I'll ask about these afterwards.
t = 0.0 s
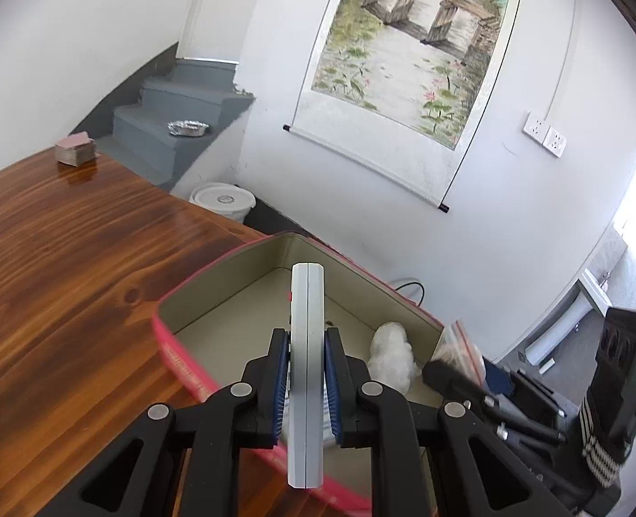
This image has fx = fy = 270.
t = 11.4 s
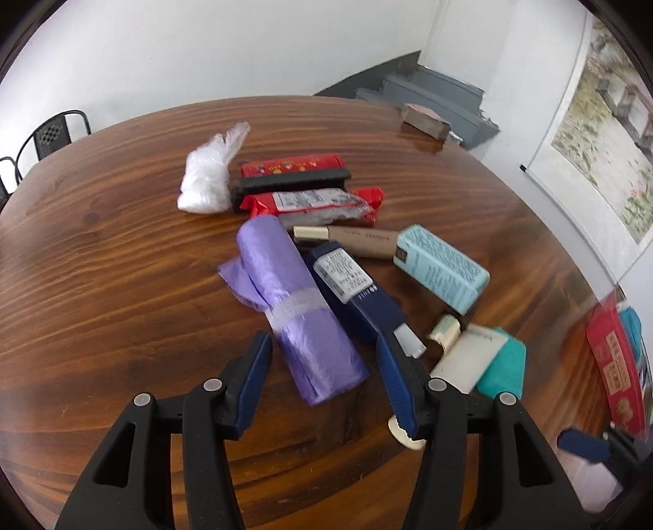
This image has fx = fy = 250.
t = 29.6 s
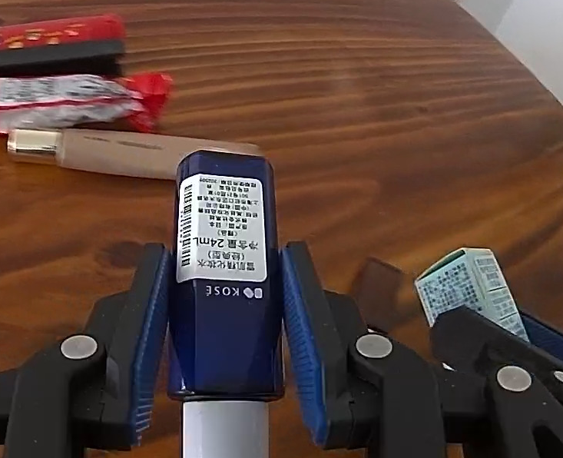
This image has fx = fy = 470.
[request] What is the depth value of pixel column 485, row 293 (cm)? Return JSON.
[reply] {"result_cm": 14.3}
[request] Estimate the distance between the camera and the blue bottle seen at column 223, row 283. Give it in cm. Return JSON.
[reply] {"result_cm": 11.5}
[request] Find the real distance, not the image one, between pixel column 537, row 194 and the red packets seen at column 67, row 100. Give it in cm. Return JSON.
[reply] {"result_cm": 31.2}
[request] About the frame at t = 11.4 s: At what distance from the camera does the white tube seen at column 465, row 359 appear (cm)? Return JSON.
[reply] {"result_cm": 12.2}
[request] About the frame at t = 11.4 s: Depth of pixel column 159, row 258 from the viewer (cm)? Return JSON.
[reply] {"result_cm": 15.2}
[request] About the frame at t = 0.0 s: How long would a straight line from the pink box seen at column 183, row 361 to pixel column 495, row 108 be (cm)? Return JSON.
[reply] {"result_cm": 107.5}
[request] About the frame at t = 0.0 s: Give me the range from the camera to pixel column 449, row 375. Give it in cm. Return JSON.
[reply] {"result_cm": 13.7}
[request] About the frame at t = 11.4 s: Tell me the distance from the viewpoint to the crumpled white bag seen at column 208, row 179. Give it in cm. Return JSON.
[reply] {"result_cm": 16.7}
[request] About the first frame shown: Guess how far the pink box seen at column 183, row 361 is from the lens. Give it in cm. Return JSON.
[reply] {"result_cm": 15.2}
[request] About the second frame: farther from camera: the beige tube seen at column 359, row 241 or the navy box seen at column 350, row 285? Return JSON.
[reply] {"result": "beige tube"}
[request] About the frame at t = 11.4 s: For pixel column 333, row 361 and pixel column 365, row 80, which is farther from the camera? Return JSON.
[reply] {"result": "pixel column 365, row 80"}
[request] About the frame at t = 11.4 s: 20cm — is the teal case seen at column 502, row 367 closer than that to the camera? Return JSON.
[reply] {"result": true}
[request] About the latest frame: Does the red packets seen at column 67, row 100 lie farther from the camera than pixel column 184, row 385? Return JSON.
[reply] {"result": true}
